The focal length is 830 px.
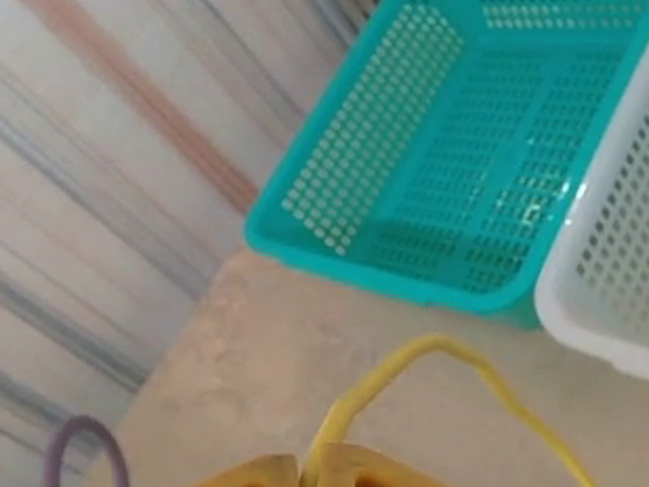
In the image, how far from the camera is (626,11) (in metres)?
0.683

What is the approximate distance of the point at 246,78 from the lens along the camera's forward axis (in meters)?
0.882

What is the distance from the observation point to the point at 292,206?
69.0cm

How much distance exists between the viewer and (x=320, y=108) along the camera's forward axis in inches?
27.64

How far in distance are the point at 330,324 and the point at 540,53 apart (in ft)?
1.015

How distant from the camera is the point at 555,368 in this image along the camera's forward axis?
22.76 inches

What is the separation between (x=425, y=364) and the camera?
63.6cm

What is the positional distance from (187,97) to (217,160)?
0.256 ft

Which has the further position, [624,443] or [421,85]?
[421,85]

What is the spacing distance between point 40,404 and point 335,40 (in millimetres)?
509

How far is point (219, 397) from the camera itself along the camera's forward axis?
73.1cm

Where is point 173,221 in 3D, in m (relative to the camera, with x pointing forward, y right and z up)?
(0.856, -0.157, 0.024)

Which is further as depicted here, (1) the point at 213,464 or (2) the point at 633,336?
(1) the point at 213,464

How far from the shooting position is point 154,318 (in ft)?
2.843

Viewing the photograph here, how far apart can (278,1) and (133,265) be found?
323 mm

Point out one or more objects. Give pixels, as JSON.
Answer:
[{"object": "yellow strand", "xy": [435, 345]}]

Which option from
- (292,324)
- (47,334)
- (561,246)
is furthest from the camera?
(47,334)

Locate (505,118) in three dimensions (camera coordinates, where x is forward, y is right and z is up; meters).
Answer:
(0.725, 0.158, 0.110)
